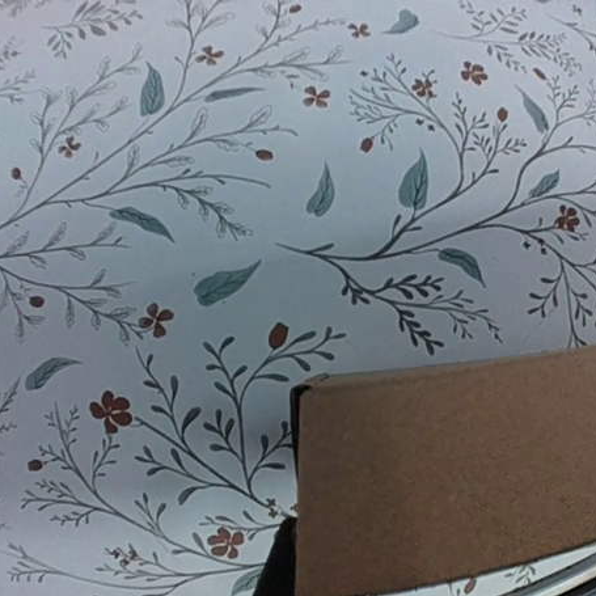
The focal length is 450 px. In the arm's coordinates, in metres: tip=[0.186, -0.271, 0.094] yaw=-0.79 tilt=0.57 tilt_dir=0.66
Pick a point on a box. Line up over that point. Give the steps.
Box: pixel (507, 459)
Where the gripper would land: (307, 538)
Offset right in the picture ≈ 0.036 m
Offset up in the picture ≈ 0.022 m
Picture right, in the arm's axes = (cos(yaw), sin(yaw)) = (cos(-0.79), sin(-0.79)) = (0.704, -0.710)
Picture up, in the arm's axes = (-sin(yaw), cos(yaw)) = (0.710, 0.704)
Move = offset right × picture right + offset up × picture up = 0.036 × (0.704, -0.710) + 0.022 × (0.710, 0.704) = (0.041, -0.010) m
Goal = tip + move = (0.186, -0.271) + (0.041, -0.010) = (0.227, -0.281) m
Distance to move = √(0.041² + (-0.010)²) = 0.042 m
Lined up before moving (within 0.02 m)? 0.042 ≥ 0.02, so no
